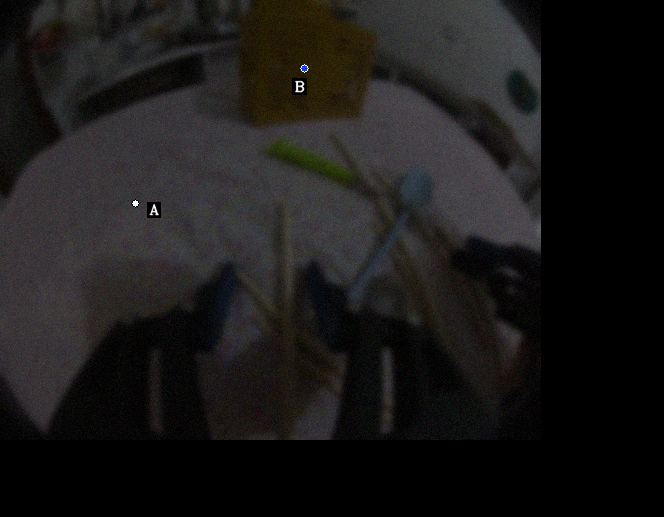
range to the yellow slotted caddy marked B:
17 cm.
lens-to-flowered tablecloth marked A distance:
15 cm.
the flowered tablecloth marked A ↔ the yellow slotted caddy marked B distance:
21 cm.
